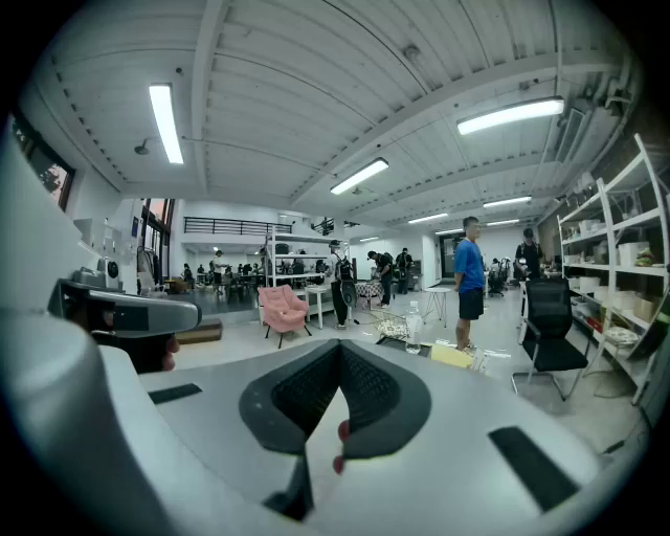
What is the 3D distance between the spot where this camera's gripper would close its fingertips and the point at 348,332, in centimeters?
278.2

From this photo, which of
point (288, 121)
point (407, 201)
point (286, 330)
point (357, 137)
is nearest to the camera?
point (288, 121)

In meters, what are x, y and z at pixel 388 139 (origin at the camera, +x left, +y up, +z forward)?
(-0.675, 1.718, 1.829)

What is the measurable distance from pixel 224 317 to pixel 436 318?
4355 mm

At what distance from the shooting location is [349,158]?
6.601 ft

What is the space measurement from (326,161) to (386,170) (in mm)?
1121

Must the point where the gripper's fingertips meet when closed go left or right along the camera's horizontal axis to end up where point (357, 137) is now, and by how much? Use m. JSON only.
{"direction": "right", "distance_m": 0.238}

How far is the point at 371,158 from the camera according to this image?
2.258 metres

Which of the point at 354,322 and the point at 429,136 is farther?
the point at 354,322

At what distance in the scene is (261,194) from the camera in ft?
10.862

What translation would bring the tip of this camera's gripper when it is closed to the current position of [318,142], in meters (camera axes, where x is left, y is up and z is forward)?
(0.296, 1.736, 1.790)

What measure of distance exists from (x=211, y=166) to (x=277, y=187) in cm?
139.1

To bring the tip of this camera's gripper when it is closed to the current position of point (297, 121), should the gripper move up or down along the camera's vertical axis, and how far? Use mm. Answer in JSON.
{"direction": "up", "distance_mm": 1740}

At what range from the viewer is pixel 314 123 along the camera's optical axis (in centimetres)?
153.2

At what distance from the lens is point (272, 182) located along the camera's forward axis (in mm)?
2877

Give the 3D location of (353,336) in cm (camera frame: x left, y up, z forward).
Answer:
(-21.4, -121.7, 246.6)

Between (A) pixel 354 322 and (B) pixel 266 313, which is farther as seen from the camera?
(A) pixel 354 322

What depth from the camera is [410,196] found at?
3.272 m

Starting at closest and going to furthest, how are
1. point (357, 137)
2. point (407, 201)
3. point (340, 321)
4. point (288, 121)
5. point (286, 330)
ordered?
point (288, 121) → point (357, 137) → point (286, 330) → point (340, 321) → point (407, 201)

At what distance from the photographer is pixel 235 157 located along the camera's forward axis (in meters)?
1.933

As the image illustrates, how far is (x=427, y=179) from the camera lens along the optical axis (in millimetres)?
2811

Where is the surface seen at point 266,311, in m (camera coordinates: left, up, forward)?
(1.194, -0.785, 2.361)

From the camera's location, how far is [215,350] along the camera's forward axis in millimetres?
1844

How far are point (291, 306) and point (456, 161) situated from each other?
3.880m

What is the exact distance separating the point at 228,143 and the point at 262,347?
299.6 cm

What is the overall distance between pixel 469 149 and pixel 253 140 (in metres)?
3.181

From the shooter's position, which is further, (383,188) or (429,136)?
(383,188)
